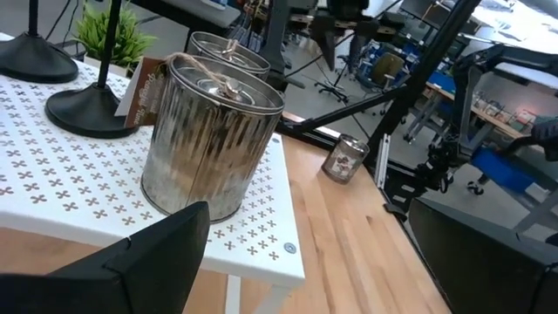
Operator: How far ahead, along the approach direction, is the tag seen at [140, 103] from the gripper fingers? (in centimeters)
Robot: 8.6 cm.
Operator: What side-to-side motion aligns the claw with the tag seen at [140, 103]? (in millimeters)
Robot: Left 101 mm.
